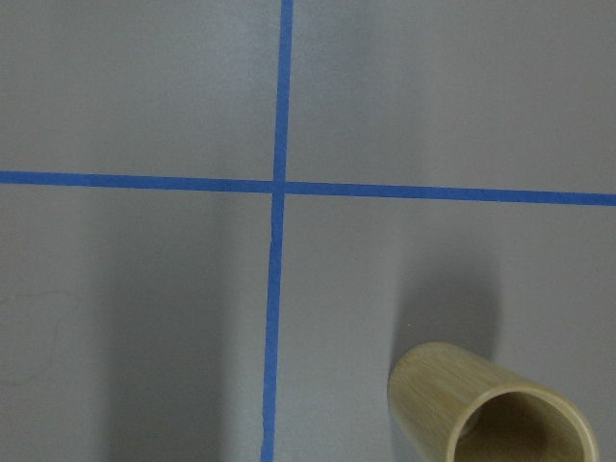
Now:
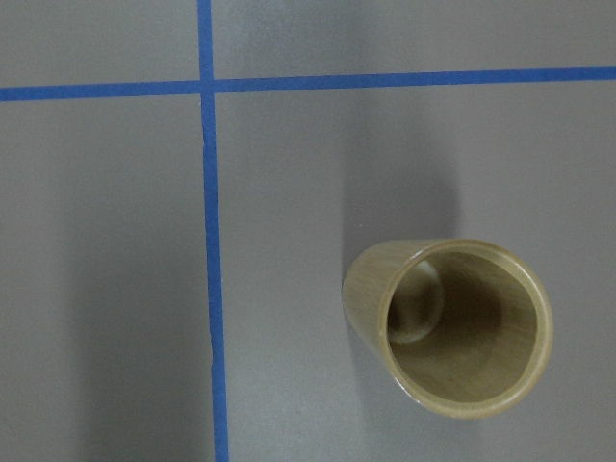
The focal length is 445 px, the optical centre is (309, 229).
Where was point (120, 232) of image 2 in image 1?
[188, 315]
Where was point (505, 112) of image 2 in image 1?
[548, 230]
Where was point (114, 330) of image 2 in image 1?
[174, 407]
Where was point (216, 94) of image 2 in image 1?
[286, 195]
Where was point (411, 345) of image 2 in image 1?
hidden
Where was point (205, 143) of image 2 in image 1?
[273, 239]
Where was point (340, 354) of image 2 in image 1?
[382, 446]
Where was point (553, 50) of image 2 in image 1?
[595, 177]
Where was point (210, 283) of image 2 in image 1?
[267, 369]
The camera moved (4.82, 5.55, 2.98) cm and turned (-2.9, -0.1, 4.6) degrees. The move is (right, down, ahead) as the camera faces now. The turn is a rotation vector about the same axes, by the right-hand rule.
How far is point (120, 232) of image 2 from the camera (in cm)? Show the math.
Match in image 1: (188, 315)
Lens distortion: small
Without the rotation = (188, 315) rotated by (2.9, 0.1, -4.6) degrees = (196, 301)
Disparity in x = 196 - 120 = 76 px
Pixels from centre = 196 - 309 = -113 px
Depth = (focal length * move right - pixels from centre * move ahead) / disparity = (445 * 4.82 - (-113) * 2.98) / 76 = (2144.9 - (-336.74)) / 76 = 2481.64 / 76 = 32.7 cm
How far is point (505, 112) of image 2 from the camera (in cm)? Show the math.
Match in image 1: (548, 230)
Lens distortion: small
Without the rotation = (548, 230) rotated by (2.9, 0.1, -4.6) degrees = (548, 188)
Disparity in y = 188 - 112 = 76 px
Pixels from centre = 188 - 229 = -41 px
Depth = (focal length * move down - pixels from centre * move ahead) / disparity = (445 * 5.55 - (-41) * 2.98) / 76 = (2469.75 - (-122.18)) / 76 = 2591.93 / 76 = 34.1 cm
